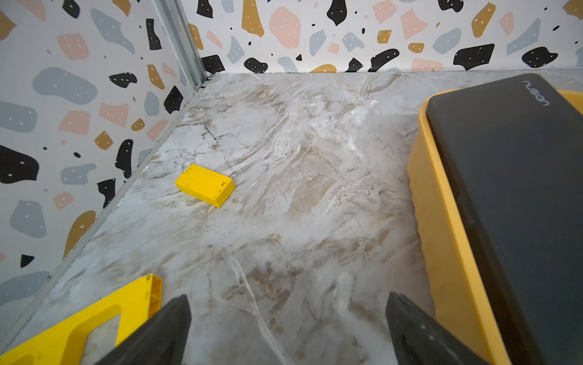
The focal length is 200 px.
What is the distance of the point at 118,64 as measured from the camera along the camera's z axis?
307 millimetres

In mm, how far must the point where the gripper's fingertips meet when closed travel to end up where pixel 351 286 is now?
84

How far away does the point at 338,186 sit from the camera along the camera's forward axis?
22.2 centimetres

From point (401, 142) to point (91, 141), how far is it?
1.343ft

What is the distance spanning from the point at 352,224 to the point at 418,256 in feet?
0.19

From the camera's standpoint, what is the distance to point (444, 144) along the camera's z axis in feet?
0.47

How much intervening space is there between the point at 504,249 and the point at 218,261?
190 mm

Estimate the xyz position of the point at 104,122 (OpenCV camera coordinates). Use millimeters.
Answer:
(-264, -92, 294)

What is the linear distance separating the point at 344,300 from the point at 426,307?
0.188 ft

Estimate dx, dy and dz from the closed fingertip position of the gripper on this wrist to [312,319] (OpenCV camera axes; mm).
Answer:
(18, 38, 55)

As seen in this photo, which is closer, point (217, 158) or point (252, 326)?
point (252, 326)

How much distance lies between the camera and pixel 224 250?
0.19m

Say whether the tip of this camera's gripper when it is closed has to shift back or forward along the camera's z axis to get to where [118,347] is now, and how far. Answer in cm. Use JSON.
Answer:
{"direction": "back", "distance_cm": 3.0}

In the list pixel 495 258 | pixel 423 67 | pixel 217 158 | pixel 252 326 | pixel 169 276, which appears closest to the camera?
pixel 495 258

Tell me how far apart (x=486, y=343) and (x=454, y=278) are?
32 millimetres

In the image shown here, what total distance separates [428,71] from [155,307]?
1.586ft

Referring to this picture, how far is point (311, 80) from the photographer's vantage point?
0.38m

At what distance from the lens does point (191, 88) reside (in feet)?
1.46

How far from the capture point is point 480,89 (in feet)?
0.51

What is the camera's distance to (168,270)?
0.18 m

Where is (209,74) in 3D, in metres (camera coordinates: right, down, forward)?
(-0.174, -0.239, 0.453)

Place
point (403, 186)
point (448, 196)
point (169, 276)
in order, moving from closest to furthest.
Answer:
point (448, 196) < point (169, 276) < point (403, 186)

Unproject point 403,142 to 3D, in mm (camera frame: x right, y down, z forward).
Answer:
(142, -55, 253)

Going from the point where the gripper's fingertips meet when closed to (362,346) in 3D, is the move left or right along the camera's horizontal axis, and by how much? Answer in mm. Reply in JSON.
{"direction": "right", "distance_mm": 50}

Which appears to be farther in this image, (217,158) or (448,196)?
(217,158)

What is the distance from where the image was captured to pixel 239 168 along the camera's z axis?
0.25m
